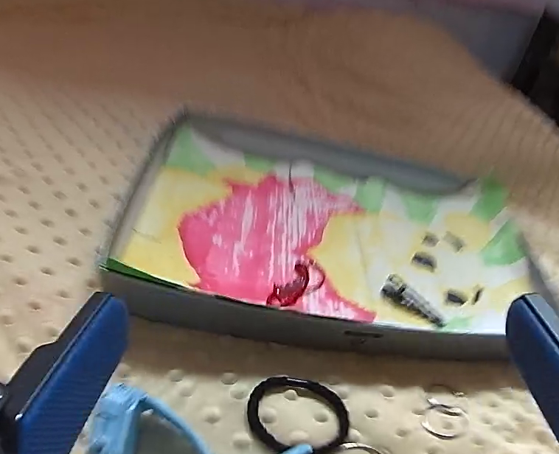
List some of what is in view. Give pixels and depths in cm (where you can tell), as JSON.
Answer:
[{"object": "black hair band", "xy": [299, 415]}, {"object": "red beaded cord", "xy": [293, 286]}, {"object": "grey tray", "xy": [251, 323], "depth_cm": 27.0}, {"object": "blue watch", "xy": [148, 448], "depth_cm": 21.3}]

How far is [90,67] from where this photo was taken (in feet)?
1.980

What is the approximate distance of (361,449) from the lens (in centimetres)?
23.3

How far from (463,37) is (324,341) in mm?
1135

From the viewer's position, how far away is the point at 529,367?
0.093 metres

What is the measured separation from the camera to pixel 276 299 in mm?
316

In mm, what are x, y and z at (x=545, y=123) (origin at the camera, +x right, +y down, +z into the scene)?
(476, -176, 699)

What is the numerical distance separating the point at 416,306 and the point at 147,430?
216mm

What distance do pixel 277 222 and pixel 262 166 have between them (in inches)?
3.51

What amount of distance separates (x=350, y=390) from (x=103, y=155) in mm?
285

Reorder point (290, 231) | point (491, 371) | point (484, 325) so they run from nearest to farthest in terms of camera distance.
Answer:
1. point (491, 371)
2. point (484, 325)
3. point (290, 231)

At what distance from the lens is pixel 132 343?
260 mm

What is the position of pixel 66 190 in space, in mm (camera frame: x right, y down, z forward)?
(-171, -25, 337)

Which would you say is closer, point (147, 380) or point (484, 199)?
point (147, 380)

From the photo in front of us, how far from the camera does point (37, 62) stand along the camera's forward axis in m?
0.550

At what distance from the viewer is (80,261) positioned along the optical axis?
292mm

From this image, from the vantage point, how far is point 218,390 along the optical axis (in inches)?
9.73

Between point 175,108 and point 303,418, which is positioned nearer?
point 303,418
